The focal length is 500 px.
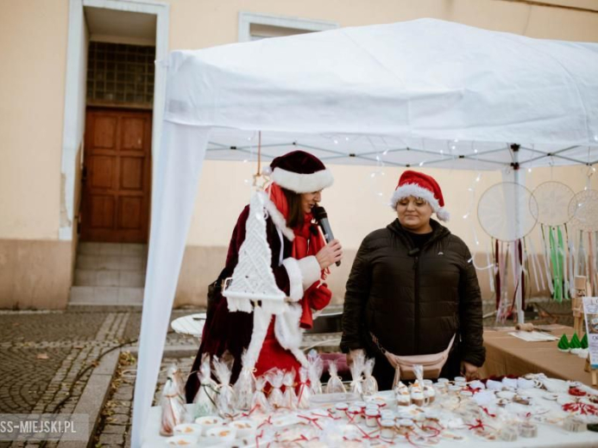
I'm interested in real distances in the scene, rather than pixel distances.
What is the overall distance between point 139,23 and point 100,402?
565 centimetres

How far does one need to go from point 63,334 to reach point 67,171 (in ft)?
7.47

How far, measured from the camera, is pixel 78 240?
7619 millimetres

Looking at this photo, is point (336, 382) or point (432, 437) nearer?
point (432, 437)

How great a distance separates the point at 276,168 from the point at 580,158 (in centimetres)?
295

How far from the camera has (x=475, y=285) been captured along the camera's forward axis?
2.66 metres

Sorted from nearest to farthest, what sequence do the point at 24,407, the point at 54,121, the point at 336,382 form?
the point at 336,382
the point at 24,407
the point at 54,121

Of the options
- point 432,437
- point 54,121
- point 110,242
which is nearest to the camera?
point 432,437

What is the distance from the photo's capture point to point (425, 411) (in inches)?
77.1

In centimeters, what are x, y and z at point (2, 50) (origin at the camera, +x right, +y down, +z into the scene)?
(-383, -224, 640)

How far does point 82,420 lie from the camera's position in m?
3.17

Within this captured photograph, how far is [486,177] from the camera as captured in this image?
7946 millimetres

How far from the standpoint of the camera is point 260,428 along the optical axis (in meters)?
1.79

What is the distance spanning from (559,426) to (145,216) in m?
7.19

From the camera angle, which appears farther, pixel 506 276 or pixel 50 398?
pixel 506 276

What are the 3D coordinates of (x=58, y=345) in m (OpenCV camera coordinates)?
(-2.40, 1.22, 4.95)

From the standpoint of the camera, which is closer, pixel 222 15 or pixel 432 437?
pixel 432 437

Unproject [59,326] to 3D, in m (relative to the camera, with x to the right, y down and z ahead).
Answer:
(-2.76, 1.18, 5.72)

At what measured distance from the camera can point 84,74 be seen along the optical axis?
7238mm

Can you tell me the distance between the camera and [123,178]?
26.5ft

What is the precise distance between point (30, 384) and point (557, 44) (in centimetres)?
419

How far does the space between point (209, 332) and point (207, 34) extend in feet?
18.6

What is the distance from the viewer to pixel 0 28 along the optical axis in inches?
252
